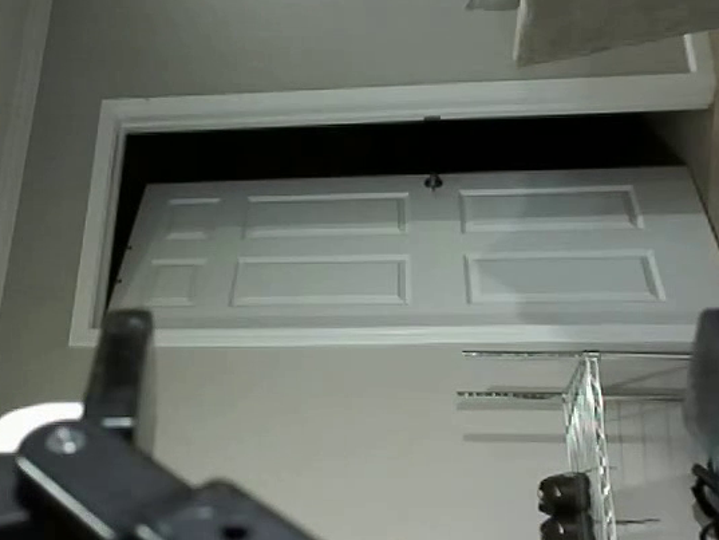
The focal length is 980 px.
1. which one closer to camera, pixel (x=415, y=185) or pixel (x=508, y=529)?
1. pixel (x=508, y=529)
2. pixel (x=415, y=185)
1
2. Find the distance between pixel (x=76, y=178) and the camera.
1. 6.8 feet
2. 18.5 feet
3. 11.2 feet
3
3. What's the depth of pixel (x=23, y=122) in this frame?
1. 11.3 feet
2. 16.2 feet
1
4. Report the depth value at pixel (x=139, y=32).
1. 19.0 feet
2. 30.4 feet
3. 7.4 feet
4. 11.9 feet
4
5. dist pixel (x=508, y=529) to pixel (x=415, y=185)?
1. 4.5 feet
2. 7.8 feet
1
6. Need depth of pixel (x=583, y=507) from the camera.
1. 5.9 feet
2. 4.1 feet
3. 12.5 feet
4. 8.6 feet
4
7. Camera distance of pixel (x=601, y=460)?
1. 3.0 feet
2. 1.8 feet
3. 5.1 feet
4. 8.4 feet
4
